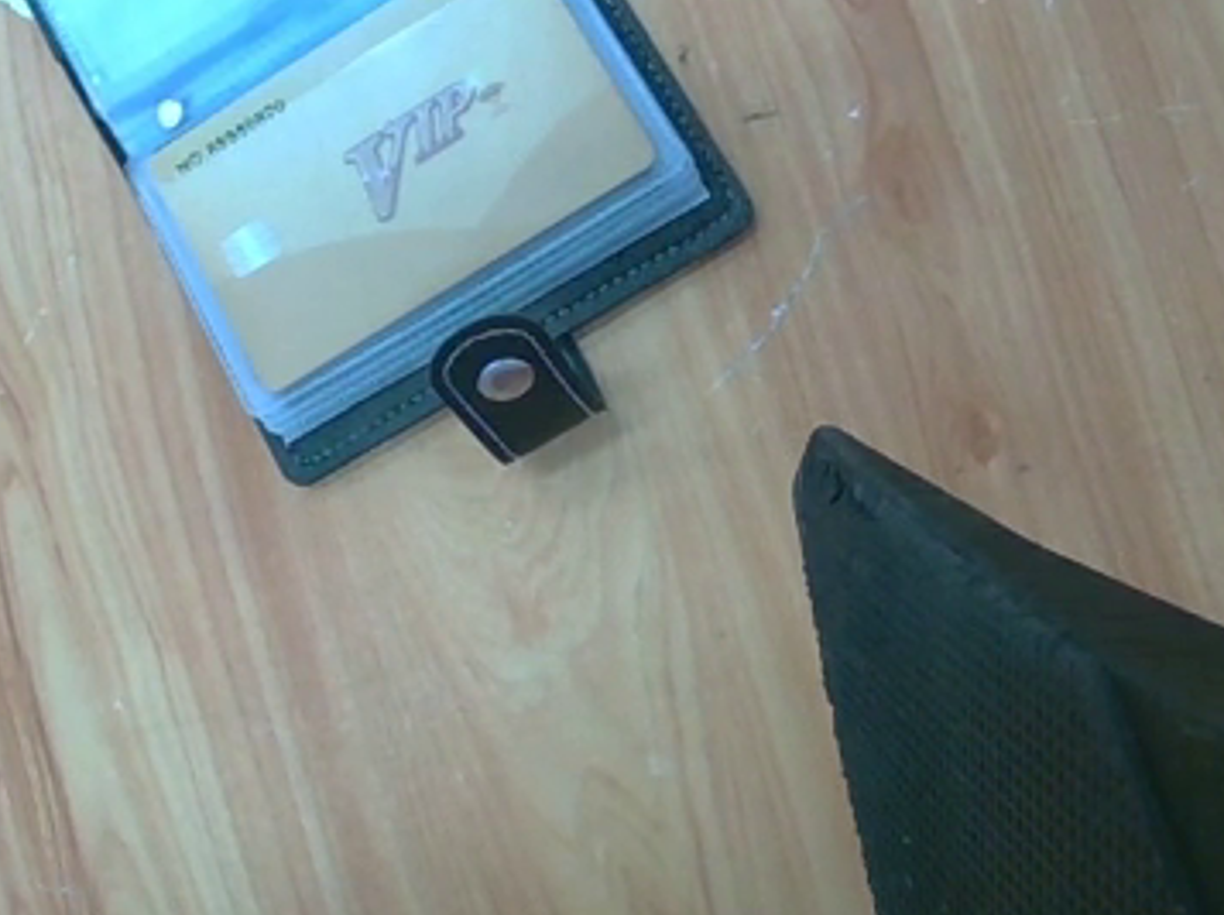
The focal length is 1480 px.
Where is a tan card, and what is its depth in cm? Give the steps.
Position in the image: (444, 131)
Edges: (206, 274), (586, 42)
Apparent size = sqrt((586 - 206)^2 + (274 - 42)^2) = 445 px
True size: about 8.4 cm
Depth = focal length * true size / apparent size = 1480 * 8.4 / 445 = 27.9 cm
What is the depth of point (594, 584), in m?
0.279
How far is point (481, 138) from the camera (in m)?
0.274
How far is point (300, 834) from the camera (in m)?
0.288
